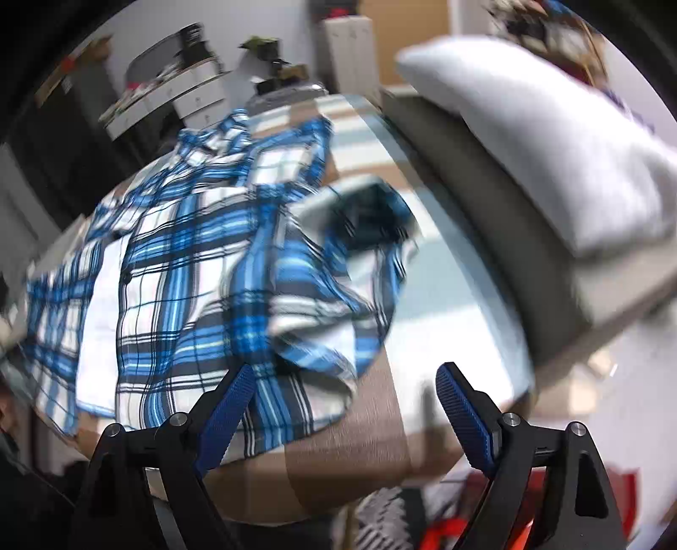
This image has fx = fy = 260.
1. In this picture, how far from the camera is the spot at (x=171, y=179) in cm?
34.3
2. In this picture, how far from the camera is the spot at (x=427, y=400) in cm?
12.3
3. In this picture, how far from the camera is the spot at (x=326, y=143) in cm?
25.2
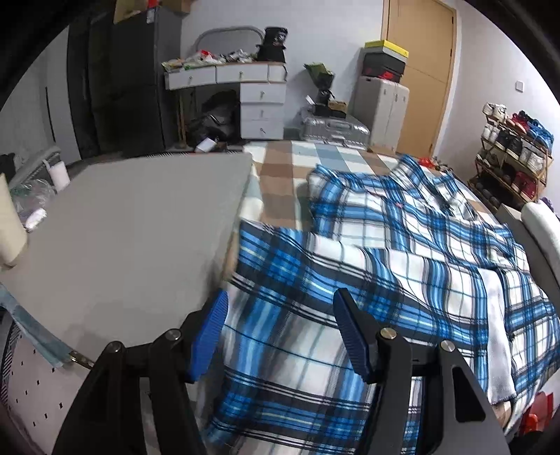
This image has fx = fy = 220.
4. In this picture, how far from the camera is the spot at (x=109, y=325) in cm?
12.4
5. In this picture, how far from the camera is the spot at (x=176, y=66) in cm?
108.7
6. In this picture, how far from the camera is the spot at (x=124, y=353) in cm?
6.2
